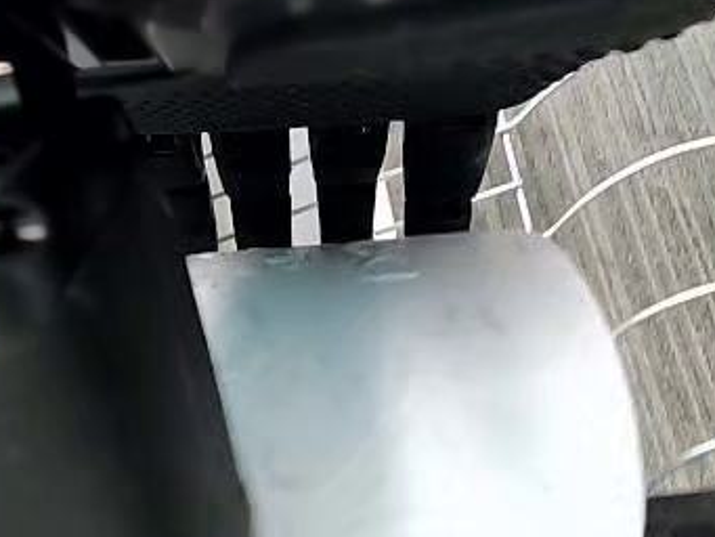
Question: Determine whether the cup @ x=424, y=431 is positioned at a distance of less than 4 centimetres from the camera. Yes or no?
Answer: no

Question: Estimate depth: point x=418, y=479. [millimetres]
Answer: The depth is 89 millimetres.

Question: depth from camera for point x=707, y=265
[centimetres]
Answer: About 63.9 centimetres.

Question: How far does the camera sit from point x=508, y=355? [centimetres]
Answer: Estimated at 9.7 centimetres.

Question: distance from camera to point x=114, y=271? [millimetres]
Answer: The depth is 49 millimetres.

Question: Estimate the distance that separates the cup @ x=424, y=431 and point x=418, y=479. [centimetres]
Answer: 0.7 centimetres or so.

